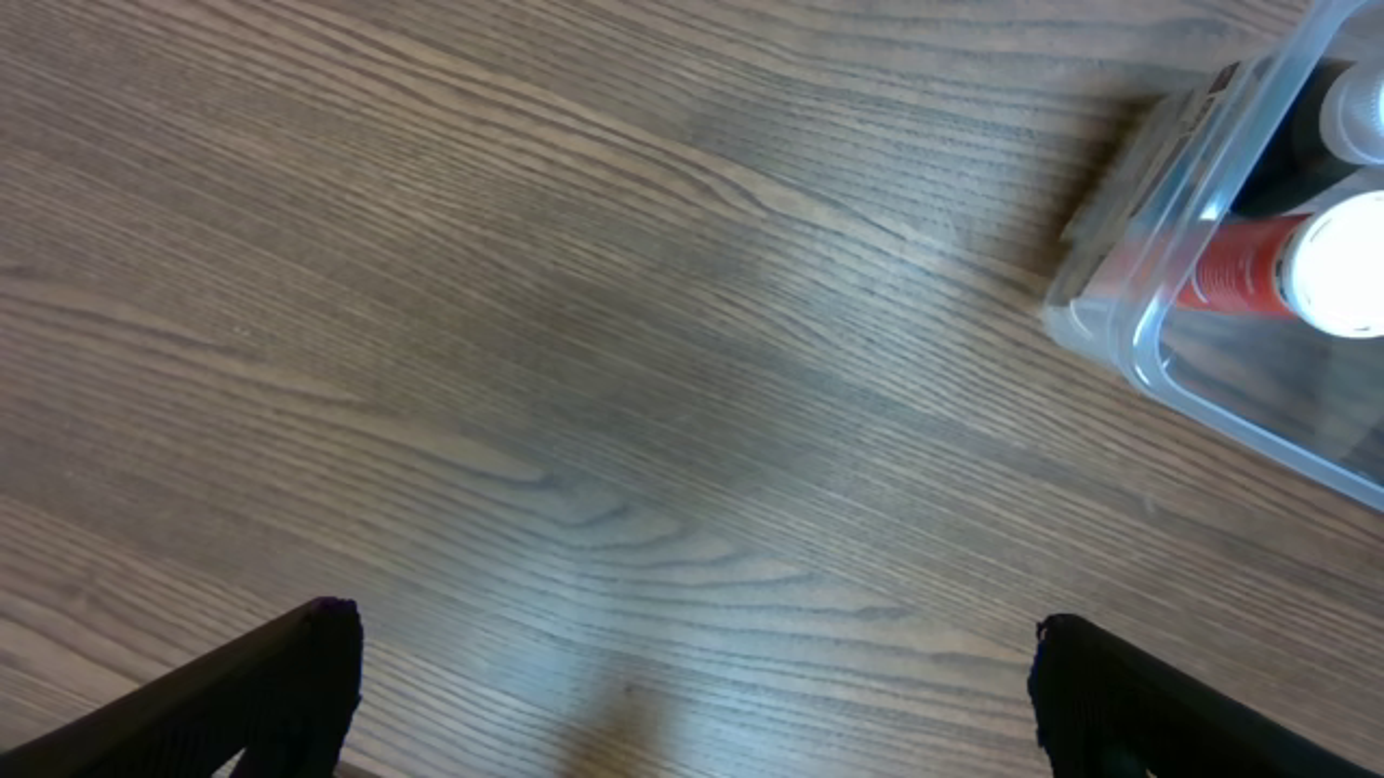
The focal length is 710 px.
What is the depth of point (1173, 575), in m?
0.324
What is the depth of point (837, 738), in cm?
34.9
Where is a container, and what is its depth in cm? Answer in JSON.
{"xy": [1270, 379], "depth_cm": 30.5}
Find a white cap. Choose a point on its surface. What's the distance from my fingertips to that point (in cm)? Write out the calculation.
Where the fingertips would meet: at (688, 639), depth ≈ 9.5 cm
White cap: at (1333, 258), depth ≈ 16.3 cm
Ahead = object depth - fingertip depth = 16.3 - 9.5 = 6.8 cm
Right of the fingertips ≈ 15.1 cm
Down from the fingertips ≈ -6.5 cm
Straight-line distance = sqrt(ahead^2 + right^2 + down^2) = sqrt(6.8^2 + 15.1^2 + (-6.5)^2) = 17.8 cm
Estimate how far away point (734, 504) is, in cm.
33.0
